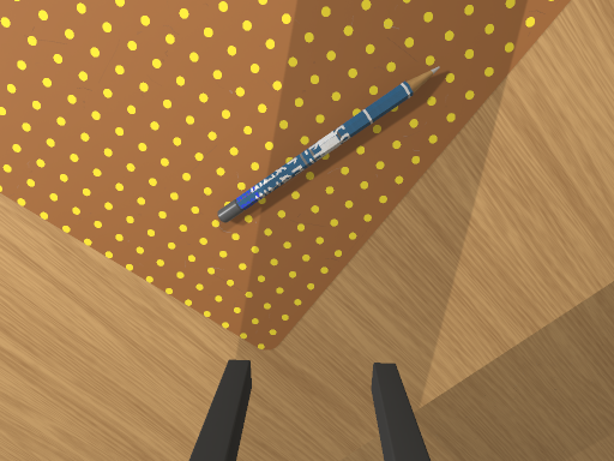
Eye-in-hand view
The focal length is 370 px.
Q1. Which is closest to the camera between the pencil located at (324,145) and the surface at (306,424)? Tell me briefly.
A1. The pencil located at (324,145) is in front.

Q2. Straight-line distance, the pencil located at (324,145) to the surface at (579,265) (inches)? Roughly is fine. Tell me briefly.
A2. They're about 7 inches apart.

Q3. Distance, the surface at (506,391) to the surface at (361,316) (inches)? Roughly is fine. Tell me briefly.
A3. Roughly 56 inches in a straight line.

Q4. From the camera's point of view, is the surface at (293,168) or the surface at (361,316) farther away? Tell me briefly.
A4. The surface at (361,316) lies farther out.

